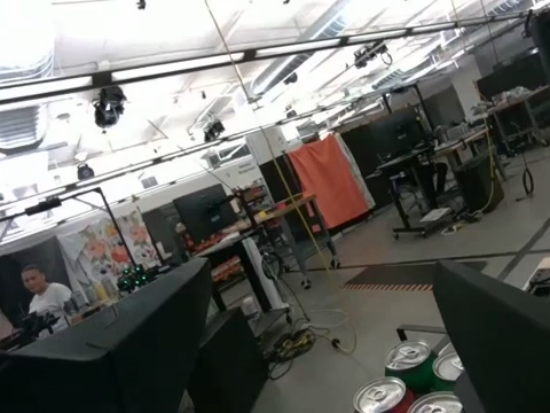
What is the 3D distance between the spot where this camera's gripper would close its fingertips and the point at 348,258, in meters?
4.685

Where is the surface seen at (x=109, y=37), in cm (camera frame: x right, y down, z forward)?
(-134.8, -138.0, 307.4)

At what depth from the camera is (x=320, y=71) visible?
5.353 meters

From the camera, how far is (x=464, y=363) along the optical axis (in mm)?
89

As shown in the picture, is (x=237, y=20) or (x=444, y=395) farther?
(x=237, y=20)

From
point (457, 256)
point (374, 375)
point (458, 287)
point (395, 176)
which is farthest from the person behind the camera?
point (395, 176)

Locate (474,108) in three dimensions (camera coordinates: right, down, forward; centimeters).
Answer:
(274.6, -134.5, 496.5)

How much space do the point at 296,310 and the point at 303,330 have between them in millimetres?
544

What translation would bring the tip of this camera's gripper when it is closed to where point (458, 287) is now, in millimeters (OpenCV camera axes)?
(31, 0, -19)

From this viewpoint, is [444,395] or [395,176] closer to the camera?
[444,395]

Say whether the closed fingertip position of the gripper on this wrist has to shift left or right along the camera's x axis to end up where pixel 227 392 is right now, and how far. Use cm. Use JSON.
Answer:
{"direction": "left", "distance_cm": 30.4}

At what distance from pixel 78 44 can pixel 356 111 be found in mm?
3775

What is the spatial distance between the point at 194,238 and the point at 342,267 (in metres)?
1.969

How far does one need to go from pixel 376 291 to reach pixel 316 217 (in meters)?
1.803

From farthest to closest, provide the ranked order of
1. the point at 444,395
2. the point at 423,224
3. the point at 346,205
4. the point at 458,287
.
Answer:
the point at 346,205
the point at 423,224
the point at 444,395
the point at 458,287

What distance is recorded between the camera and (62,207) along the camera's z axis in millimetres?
4039

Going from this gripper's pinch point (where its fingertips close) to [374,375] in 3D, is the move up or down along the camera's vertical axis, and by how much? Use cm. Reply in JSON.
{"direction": "down", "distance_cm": 98.8}

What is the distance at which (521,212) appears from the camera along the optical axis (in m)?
3.595

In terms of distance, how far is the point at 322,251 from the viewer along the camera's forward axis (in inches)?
201.76

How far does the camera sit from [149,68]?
2.928 m

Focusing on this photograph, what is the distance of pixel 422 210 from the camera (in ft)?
15.651

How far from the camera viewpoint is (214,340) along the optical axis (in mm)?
2363

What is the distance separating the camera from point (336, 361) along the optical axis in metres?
2.498

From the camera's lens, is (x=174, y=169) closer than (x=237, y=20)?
No

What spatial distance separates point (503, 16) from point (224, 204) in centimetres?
447.8

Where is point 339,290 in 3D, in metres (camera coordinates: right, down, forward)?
(0.664, 0.859, 3.756)

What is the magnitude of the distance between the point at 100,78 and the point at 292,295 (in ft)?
8.903
